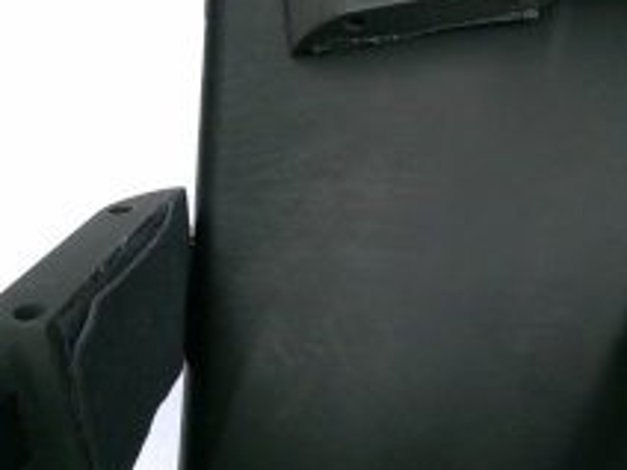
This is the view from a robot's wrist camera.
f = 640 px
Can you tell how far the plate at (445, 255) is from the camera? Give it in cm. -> 8.5
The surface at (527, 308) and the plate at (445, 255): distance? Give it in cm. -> 1.3
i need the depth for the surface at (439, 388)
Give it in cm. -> 8.1
